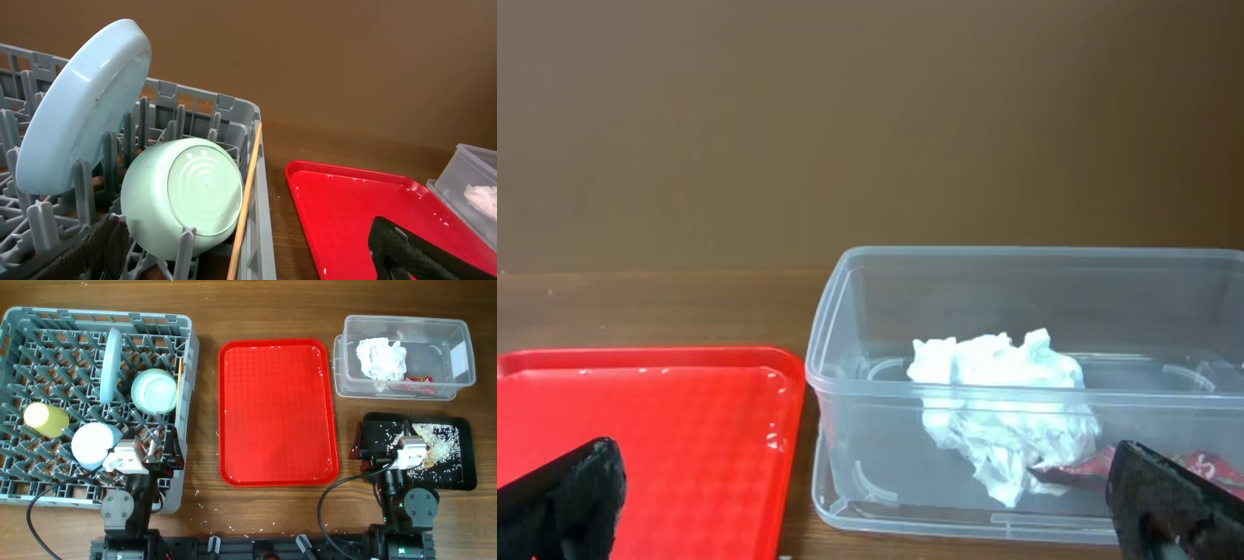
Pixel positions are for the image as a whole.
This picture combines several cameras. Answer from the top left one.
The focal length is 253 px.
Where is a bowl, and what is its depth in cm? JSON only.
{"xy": [182, 194], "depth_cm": 20.5}
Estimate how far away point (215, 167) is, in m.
0.238
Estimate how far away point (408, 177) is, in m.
0.503
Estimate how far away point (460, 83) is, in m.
0.627
